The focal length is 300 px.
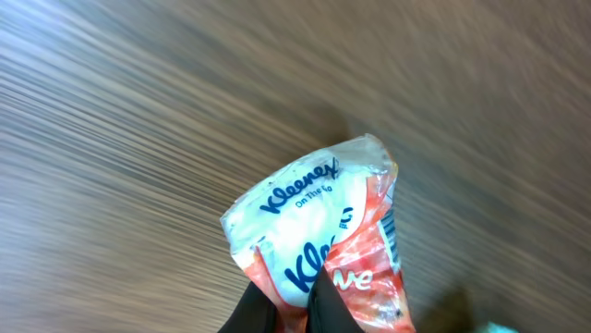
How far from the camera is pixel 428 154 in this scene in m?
0.115

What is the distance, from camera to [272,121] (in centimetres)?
10.3

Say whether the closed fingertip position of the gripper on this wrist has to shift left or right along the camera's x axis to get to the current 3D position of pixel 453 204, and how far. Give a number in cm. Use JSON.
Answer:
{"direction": "right", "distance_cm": 6.6}

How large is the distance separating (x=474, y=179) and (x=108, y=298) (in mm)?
147

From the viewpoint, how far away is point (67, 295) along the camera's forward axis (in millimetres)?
105

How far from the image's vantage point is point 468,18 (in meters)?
0.106

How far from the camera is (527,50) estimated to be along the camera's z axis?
11.2 centimetres

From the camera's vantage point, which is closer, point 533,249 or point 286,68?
point 286,68

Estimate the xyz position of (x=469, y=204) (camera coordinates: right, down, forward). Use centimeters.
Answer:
(7.3, 1.6, 12.3)

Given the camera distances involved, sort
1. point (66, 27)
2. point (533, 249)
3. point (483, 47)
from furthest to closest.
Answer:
1. point (533, 249)
2. point (483, 47)
3. point (66, 27)

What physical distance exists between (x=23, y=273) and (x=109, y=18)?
90 mm

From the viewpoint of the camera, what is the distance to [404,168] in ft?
0.376

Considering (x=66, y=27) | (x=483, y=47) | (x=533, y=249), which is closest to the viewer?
(x=66, y=27)

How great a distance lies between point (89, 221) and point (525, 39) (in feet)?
0.558

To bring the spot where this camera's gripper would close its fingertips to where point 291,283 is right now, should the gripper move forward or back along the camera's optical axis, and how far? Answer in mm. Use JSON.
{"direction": "back", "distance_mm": 25}

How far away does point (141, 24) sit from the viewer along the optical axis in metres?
0.091

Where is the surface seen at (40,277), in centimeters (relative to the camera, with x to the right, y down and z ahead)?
(-8.7, 3.8, 10.3)

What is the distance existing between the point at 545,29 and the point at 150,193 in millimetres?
156

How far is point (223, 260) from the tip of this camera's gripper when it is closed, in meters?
0.030

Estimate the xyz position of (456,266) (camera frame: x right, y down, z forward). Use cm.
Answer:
(7.1, 4.4, 12.8)

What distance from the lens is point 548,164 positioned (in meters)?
0.124

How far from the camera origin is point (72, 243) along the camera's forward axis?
102 mm

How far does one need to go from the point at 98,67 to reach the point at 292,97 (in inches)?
2.41

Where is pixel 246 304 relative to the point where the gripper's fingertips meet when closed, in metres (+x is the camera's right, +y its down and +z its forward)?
(-0.010, -0.004, -0.029)

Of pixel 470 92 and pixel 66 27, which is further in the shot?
pixel 470 92
